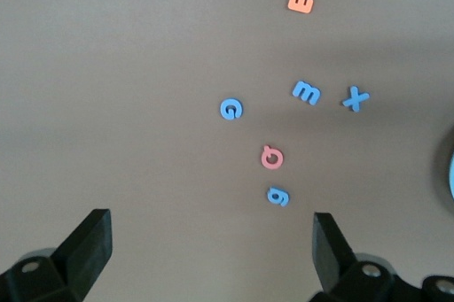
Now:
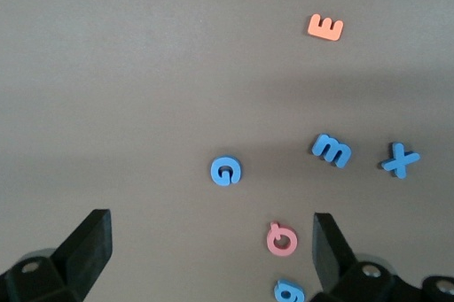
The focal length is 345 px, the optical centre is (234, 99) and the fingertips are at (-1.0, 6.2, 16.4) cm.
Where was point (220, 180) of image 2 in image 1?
[227, 115]
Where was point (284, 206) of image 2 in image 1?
[273, 134]
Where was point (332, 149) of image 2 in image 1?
[306, 91]
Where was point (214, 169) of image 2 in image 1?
[222, 108]
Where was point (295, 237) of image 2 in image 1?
[281, 156]
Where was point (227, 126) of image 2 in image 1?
[231, 76]
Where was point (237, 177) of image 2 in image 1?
[239, 113]
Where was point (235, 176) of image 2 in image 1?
[238, 112]
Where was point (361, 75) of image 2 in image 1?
[327, 38]
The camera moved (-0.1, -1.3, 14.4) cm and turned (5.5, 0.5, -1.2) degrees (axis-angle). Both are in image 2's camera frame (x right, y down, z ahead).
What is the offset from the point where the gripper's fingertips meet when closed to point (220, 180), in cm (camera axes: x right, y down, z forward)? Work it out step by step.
Same point in image 1: (227, 115)
Lens distortion: small
Without the rotation = (227, 115) rotated by (-5.5, -0.5, 1.2) degrees = (223, 148)
Disparity in y = 148 − 180 = -32 px
Pixels from centre = 148 − 99 = 49 px
Depth = (focal length × move down − pixels from centre × move ahead) / disparity = (345 × (-1.3) − 49 × 14.4) / (-32) = (-448.5 − 705.6) / (-32) = -1154.1 / (-32) = 36.1 cm
Right of the camera = (x − centre x) × depth / focal length = (220 − 234) × 36.1 / 345 = -1.5 cm
Down from the camera = (y − centre y) × depth / focal length = (180 − 99) × 36.1 / 345 = 8.5 cm
Offset = (right, down, depth) − fingertips = (-1.5, 8.5, 36.1) − (-1.0, 6.2, 16.4) = (-0.5, 2.3, 19.7) cm
Between the fingers? no
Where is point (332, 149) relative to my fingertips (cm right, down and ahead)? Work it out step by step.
Same point in image 1: (306, 91)
Lens distortion: small
Without the rotation = (306, 91) rotated by (-5.5, -0.5, 1.2) degrees = (303, 126)
Disparity in x = 303 − 332 = -29 px
Pixels from centre = 303 − 234 = 69 px
Depth = (focal length × move right − pixels from centre × move ahead) / disparity = (345 × (-0.1) − 69 × 14.4) / (-29) = (-34.5 − 993.6) / (-29) = -1028.1 / (-29) = 35.5 cm
Right of the camera = (x − centre x) × depth / focal length = (332 − 234) × 35.5 / 345 = 10.1 cm
Down from the camera = (y − centre y) × depth / focal length = (149 − 99) × 35.5 / 345 = 5.1 cm
Offset = (right, down, depth) − fingertips = (10.1, 5.1, 35.5) − (-1.0, 6.2, 16.4) = (11.1, -1.1, 19.1) cm
Between the fingers? no
